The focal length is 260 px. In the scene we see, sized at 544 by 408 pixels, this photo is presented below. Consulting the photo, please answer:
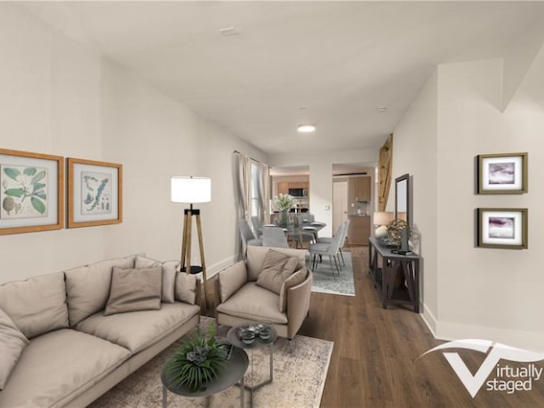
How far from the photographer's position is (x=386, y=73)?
2869 mm

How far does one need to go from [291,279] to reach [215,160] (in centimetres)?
302

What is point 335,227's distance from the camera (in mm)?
9024

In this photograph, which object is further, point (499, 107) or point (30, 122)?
point (499, 107)

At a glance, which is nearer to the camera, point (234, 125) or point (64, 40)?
point (64, 40)

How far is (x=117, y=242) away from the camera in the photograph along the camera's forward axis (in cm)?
270

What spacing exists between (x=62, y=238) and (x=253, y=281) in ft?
6.18

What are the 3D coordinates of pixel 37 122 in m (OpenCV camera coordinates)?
(-1.84, -0.64, 2.00)

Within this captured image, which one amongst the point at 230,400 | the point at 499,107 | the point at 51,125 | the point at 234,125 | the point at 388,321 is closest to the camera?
the point at 230,400

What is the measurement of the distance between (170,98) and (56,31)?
141cm

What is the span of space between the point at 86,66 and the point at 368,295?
4.24 metres

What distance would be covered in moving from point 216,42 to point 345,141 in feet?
14.5

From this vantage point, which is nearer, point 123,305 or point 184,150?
point 123,305

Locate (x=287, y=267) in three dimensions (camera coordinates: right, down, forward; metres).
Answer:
(0.16, 0.66, 2.73)

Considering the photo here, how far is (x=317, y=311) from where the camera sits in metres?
3.23

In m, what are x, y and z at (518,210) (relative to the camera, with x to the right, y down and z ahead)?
(2.21, 0.06, 2.43)

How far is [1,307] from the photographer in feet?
5.16

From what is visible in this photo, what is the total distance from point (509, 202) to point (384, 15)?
2.00 metres

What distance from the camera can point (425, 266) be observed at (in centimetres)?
302

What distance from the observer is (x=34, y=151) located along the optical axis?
6.49ft

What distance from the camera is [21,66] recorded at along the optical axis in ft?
6.23

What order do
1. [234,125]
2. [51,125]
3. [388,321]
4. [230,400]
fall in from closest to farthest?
[230,400], [51,125], [388,321], [234,125]

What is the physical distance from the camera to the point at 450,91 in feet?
8.66
